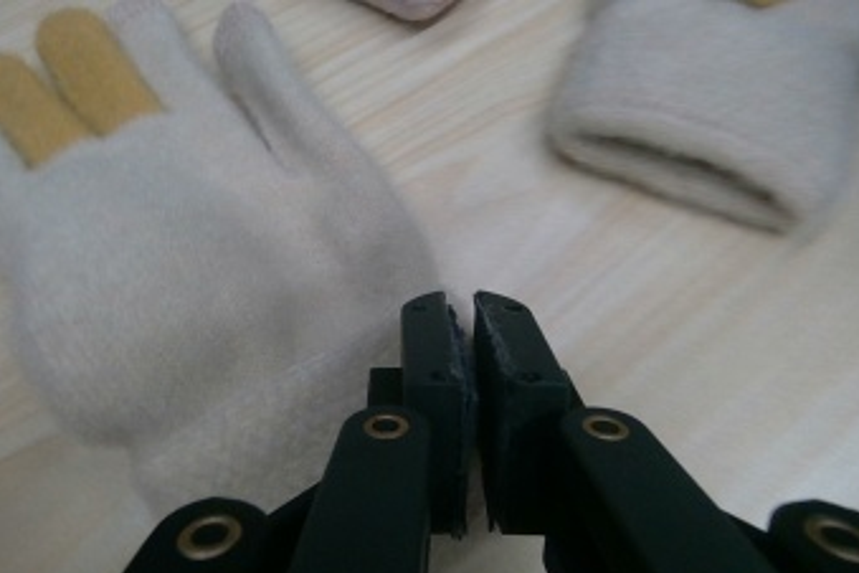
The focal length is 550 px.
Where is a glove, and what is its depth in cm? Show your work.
Position in the image: (201, 234)
Endpoints: (21, 355), (344, 131)
Size in the image = sqrt((344 - 21)**2 + (355 - 131)**2) = 393 px
Actual size ~ 8.9 cm
Depth = focal length * actual size / size in the image = 550 * 8.9 / 393 = 12.5 cm
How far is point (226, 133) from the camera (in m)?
0.151
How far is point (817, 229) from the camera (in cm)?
14.3
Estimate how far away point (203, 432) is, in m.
0.101
